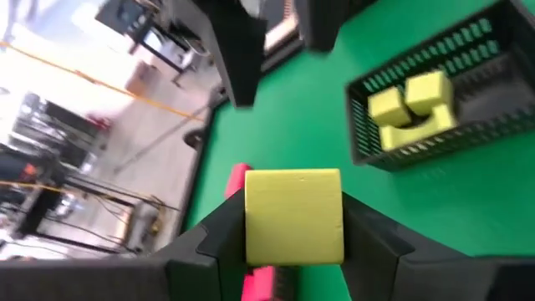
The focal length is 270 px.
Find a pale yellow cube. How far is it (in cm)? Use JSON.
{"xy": [292, 217], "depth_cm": 8.4}
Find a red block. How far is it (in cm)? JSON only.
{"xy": [238, 177], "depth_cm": 45.1}
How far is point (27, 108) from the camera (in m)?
3.69
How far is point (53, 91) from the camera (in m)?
4.06
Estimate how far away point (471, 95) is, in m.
0.26
